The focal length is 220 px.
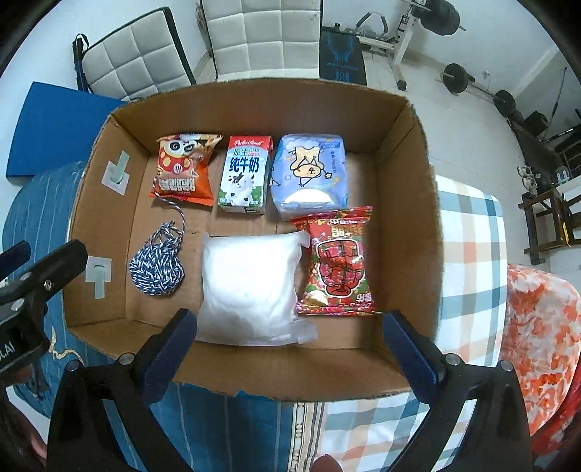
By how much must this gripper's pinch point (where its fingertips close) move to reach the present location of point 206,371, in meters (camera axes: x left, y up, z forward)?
(0.066, -0.063, 0.020)

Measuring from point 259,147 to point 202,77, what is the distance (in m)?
0.731

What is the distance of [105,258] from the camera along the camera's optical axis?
0.681ft

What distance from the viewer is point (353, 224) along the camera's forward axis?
216mm

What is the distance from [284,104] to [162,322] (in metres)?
0.290

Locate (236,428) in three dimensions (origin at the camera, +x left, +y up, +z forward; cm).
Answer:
(7.0, -24.5, 21.9)

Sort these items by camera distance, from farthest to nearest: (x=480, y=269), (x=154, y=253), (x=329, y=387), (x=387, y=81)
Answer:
(x=387, y=81) > (x=480, y=269) > (x=154, y=253) > (x=329, y=387)

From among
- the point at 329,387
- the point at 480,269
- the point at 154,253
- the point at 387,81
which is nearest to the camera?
the point at 329,387

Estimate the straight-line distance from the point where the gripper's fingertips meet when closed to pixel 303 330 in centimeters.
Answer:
8.5

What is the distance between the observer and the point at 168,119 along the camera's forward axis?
0.206 metres

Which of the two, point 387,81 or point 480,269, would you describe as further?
point 387,81

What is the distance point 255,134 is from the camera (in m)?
0.244

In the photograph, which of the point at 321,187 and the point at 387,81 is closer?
the point at 321,187

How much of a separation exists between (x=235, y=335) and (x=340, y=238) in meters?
0.135

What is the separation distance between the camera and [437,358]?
0.065 m

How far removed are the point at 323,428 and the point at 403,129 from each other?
14.40 inches

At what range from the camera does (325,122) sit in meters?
0.217

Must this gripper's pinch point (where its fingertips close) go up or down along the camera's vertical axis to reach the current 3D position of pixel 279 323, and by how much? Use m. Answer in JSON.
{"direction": "down", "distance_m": 0.032}

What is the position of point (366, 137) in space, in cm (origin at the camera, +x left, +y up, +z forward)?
(-9.2, 12.9, 23.3)

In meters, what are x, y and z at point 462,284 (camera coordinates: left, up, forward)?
(-0.244, -0.054, 0.242)

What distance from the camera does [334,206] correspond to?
0.224 metres

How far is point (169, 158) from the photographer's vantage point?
0.690ft

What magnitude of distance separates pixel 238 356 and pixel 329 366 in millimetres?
86

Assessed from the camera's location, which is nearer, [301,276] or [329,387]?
[329,387]

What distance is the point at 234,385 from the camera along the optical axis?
13.4cm

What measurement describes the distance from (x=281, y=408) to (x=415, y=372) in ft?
0.739

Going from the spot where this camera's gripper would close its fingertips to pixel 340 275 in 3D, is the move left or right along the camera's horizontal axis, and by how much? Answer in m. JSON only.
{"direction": "right", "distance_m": 0.049}
